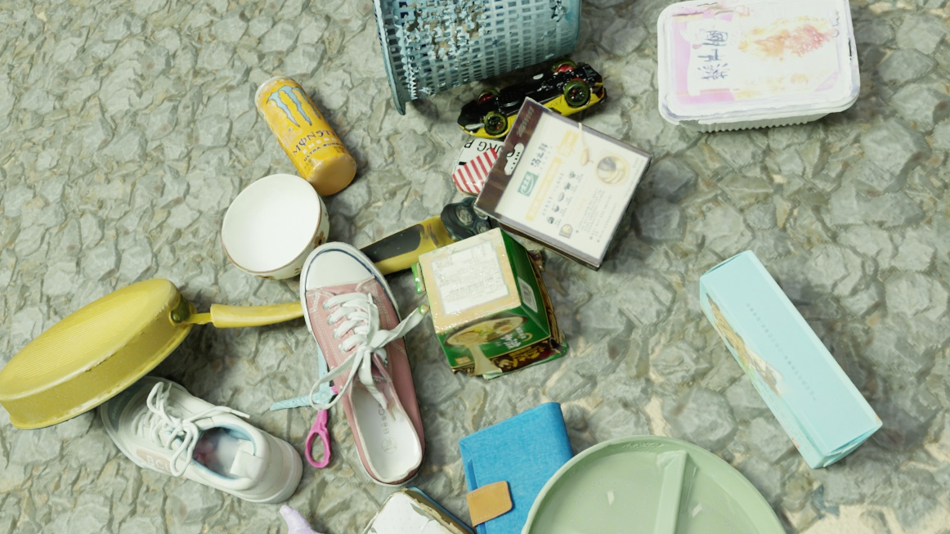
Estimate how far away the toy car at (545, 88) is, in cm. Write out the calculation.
Edge pixels: (458, 124), (601, 76)
Real span: about 15.6 cm
Span in pixels = sqrt((601 - 458)^2 + (124 - 76)^2) = 151 px
Focal length: about 750 px
Depth = focal length * real span / span in pixels = 750 * 15.6 / 151 = 77.5 cm
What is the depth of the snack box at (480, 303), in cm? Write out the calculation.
Edge pixels: (466, 238), (514, 370)
Real span: about 12.7 cm
Span in pixels = sqrt((514 - 466)^2 + (370 - 238)^2) = 140 px
Depth = focal length * real span / span in pixels = 750 * 12.7 / 140 = 68.0 cm
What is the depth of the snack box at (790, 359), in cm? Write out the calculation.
Edge pixels: (720, 262), (852, 451)
Real span: about 18.8 cm
Span in pixels = sqrt((852 - 720)^2 + (451 - 262)^2) = 231 px
Depth = focal length * real span / span in pixels = 750 * 18.8 / 231 = 61.0 cm
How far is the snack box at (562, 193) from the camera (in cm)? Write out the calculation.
Edge pixels: (498, 152), (625, 212)
Real span: about 12.8 cm
Span in pixels = sqrt((625 - 498)^2 + (212 - 152)^2) = 140 px
Depth = focal length * real span / span in pixels = 750 * 12.8 / 140 = 68.6 cm
